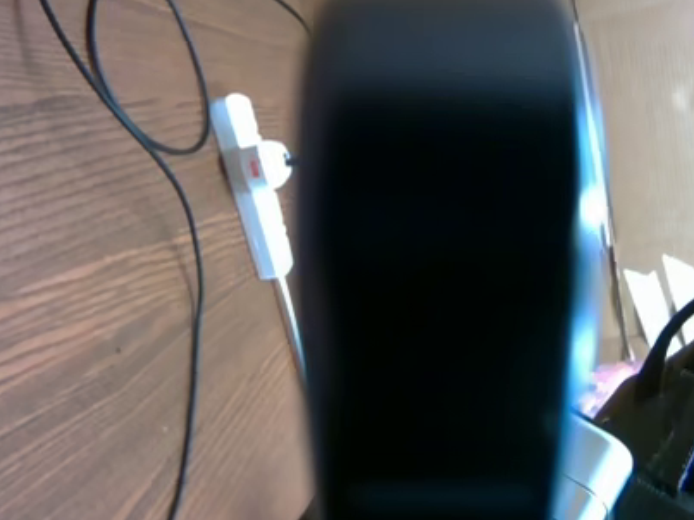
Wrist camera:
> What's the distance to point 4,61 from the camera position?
I'd estimate 38.0 cm.
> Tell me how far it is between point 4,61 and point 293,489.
Just about 47.9 cm.
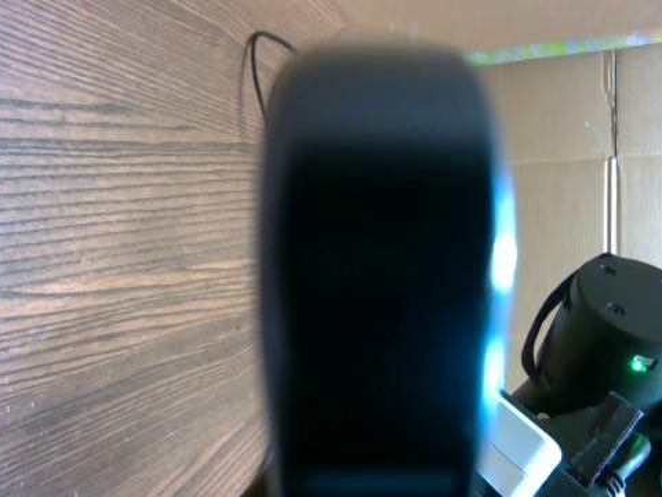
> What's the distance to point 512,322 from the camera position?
I'd estimate 93.6 cm.
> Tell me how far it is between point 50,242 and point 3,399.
Just about 9.0 cm.
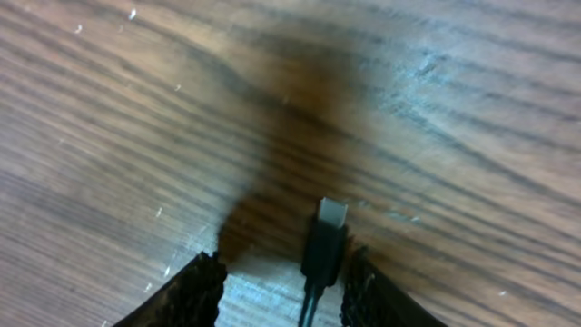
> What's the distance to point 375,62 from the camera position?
I'd estimate 8.5 cm.
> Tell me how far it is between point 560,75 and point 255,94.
Just about 8.5 cm.
